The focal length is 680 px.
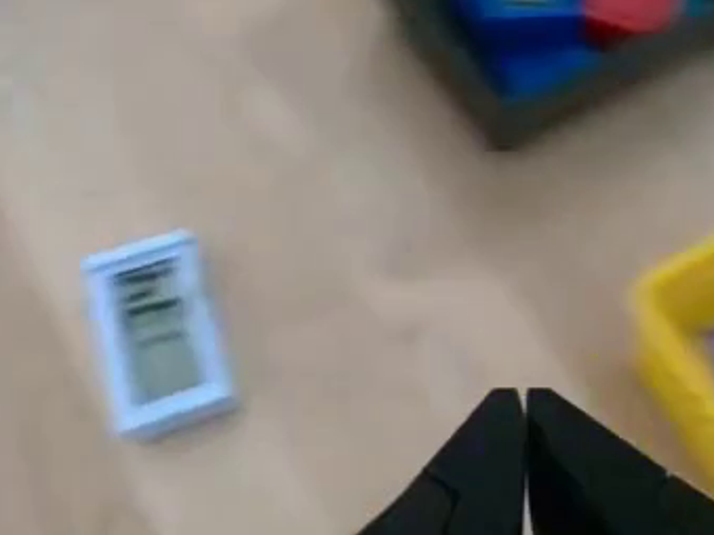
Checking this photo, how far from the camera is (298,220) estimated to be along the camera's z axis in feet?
0.871

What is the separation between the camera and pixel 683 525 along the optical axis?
0.192 feet

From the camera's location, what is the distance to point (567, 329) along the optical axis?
24.0 centimetres

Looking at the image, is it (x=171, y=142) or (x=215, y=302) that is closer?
(x=215, y=302)

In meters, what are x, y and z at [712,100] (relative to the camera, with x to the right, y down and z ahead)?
(0.152, -0.072, 0.276)

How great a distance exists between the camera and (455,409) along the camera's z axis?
23.1 cm

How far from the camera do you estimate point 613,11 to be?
0.855 ft

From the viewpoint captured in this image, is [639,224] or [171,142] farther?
[171,142]

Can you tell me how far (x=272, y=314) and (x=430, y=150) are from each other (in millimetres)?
90

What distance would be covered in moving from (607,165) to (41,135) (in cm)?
22.4

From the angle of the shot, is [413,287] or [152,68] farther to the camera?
[152,68]

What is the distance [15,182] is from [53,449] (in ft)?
0.346

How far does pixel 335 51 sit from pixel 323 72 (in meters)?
0.012

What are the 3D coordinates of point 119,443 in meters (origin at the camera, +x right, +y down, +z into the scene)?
(-0.077, 0.058, 0.235)

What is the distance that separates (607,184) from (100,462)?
20.9 centimetres

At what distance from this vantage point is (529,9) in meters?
0.257

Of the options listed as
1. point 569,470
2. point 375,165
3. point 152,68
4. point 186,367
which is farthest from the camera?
point 152,68

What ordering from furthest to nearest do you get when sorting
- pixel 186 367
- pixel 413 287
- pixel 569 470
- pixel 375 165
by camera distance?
pixel 375 165, pixel 413 287, pixel 186 367, pixel 569 470

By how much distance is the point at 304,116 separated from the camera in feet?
0.932

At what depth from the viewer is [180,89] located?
0.293 m

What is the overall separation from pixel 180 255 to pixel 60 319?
0.163 ft

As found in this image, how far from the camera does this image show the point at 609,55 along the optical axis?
0.235 m

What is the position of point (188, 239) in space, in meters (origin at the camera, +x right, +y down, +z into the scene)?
(-0.057, -0.010, 0.247)
